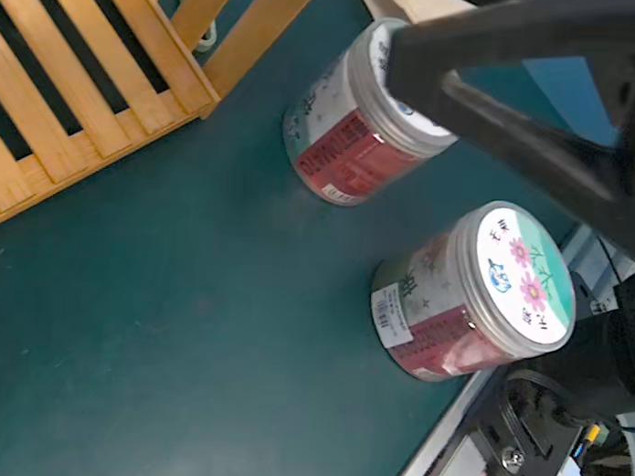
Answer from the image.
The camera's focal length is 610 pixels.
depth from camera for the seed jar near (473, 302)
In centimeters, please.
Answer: 32.7 centimeters, roughly.
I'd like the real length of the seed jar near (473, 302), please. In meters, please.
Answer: Approximately 0.114 meters.
